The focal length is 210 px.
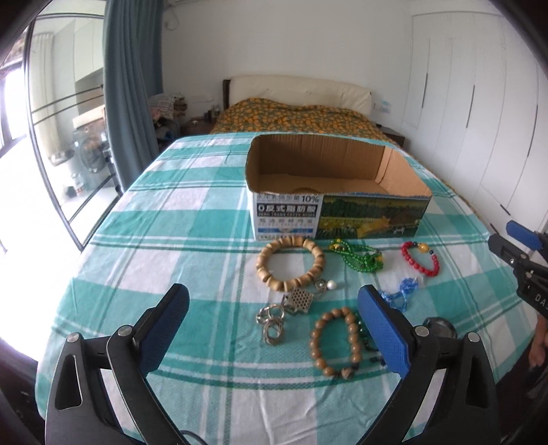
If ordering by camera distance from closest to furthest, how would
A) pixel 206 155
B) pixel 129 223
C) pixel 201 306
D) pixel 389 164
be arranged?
pixel 201 306 → pixel 129 223 → pixel 389 164 → pixel 206 155

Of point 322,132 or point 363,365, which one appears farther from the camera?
point 322,132

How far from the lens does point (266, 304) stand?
0.734 feet

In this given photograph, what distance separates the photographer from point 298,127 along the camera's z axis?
1.805m

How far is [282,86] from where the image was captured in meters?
1.933

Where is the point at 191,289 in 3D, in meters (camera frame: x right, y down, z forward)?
(-0.097, 0.075, 0.234)

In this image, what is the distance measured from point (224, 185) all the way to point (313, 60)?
94.53 inches

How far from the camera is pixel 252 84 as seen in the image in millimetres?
1922

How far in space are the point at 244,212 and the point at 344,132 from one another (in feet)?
6.103

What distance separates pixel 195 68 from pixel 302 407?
279.1cm

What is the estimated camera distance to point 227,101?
2.072 m

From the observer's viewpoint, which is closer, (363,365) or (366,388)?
(366,388)

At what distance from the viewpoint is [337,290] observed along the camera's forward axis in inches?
9.38

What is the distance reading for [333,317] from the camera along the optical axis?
0.207 meters

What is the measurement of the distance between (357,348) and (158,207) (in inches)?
15.28

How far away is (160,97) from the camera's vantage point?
1.822m

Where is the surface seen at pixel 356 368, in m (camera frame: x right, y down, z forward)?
(0.081, 0.135, 0.157)
